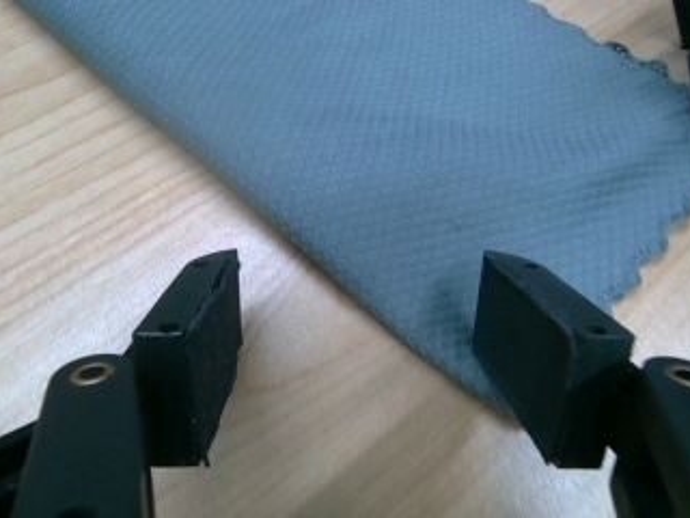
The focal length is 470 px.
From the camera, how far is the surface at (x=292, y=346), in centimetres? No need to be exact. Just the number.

11

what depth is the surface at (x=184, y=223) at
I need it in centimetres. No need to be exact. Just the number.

12

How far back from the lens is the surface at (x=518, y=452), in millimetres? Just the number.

100

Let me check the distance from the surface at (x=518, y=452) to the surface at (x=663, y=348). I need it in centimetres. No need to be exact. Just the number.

4

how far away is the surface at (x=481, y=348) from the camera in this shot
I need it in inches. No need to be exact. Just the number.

4

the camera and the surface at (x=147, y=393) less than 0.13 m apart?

yes

